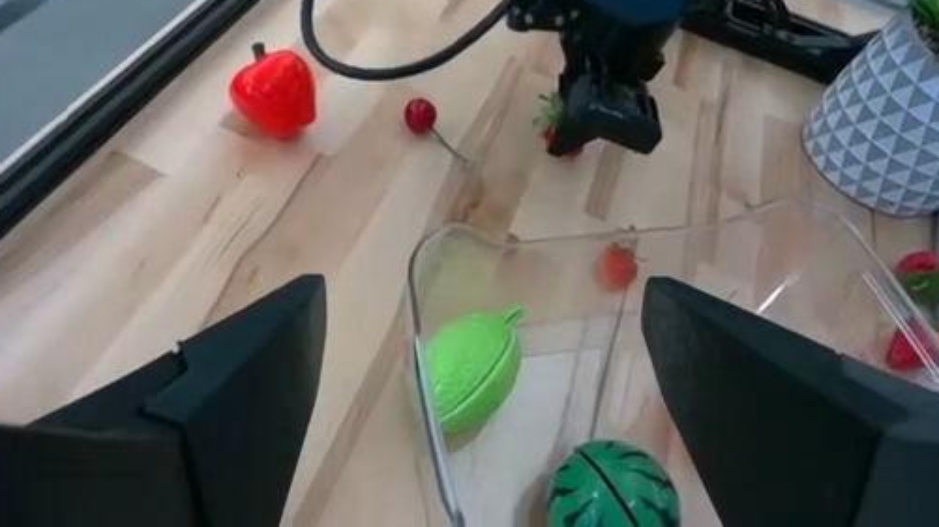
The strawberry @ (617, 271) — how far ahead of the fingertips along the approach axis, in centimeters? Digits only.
26.7

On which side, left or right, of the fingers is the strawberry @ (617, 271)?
right

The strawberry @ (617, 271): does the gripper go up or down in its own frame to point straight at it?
down

